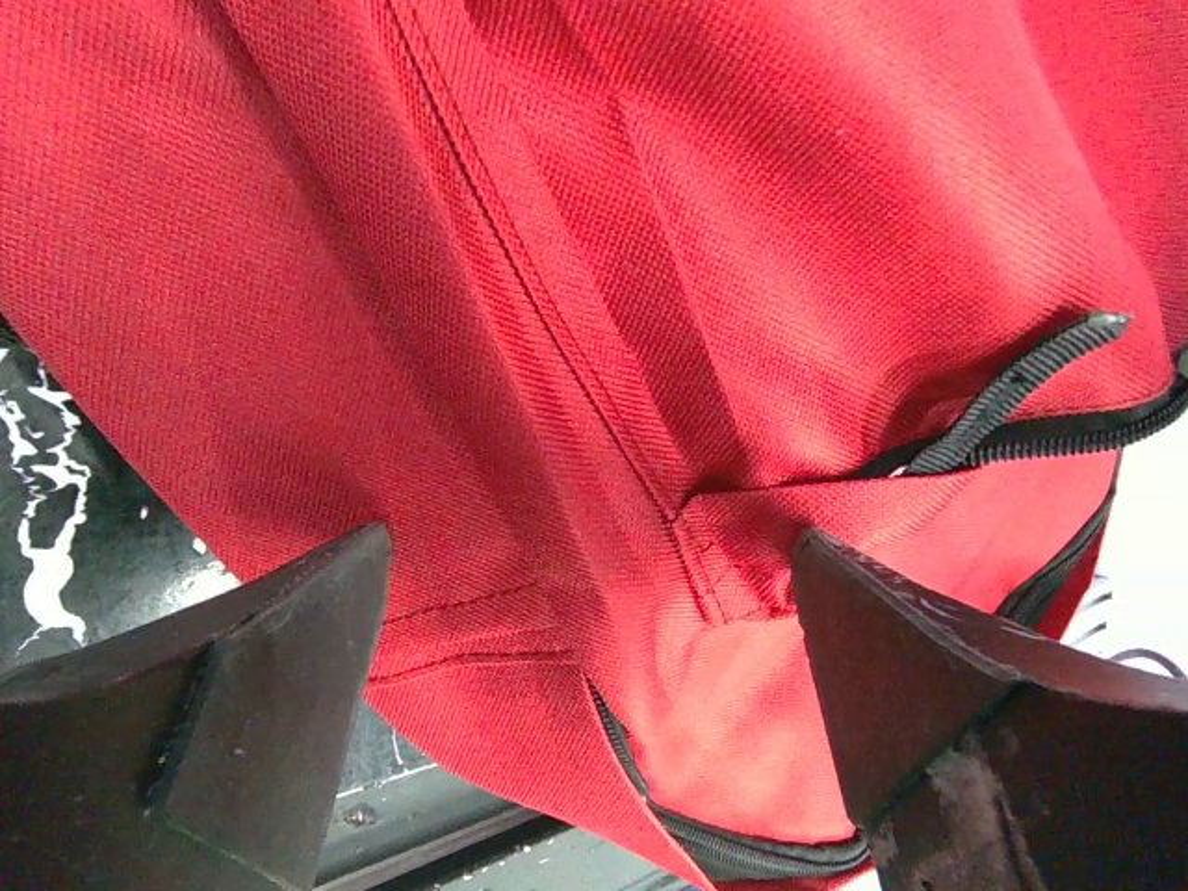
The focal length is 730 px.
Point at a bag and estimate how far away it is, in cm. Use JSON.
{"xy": [557, 279], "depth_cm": 12.4}
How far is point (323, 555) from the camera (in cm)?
12.2
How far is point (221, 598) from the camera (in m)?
0.102
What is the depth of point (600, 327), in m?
0.131
